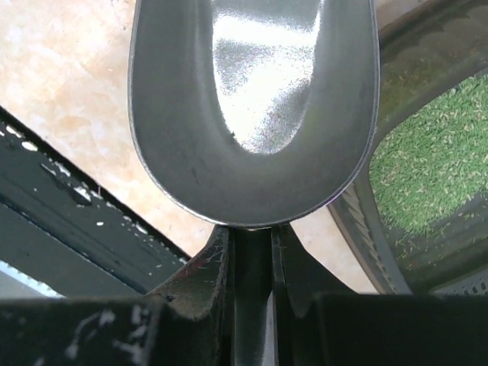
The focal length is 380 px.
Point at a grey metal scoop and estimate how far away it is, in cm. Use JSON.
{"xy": [254, 89], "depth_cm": 15.6}
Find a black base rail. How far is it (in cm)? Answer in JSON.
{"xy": [4, 177], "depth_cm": 33.0}
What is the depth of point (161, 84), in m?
0.139
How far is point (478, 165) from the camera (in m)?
0.424
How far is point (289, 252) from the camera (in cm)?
10.3
